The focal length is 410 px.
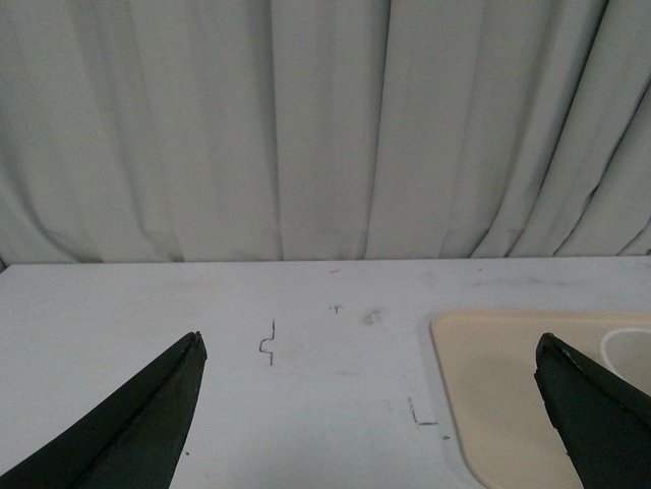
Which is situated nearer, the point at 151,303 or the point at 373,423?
the point at 373,423

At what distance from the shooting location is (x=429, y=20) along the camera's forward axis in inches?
16.08

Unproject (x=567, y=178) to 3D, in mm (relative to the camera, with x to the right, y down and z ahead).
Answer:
(310, -92, 516)

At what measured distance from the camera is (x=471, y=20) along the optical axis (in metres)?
0.412

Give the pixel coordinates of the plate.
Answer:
(498, 387)

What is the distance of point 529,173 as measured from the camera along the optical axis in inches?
20.32

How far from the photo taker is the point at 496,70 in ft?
1.473

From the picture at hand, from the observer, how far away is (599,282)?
0.576 meters

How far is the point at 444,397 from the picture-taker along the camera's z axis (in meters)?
0.397

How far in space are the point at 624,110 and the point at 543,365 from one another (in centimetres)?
50.6

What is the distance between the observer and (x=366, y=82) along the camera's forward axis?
44.4cm

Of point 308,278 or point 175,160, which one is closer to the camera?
point 175,160

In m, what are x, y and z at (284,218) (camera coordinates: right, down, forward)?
(-0.055, -0.043, 0.548)

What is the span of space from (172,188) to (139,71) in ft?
0.456

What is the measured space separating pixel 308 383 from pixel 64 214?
1.314 feet

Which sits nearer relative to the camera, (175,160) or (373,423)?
(373,423)

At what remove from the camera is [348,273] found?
588mm

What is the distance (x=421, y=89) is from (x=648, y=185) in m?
0.349
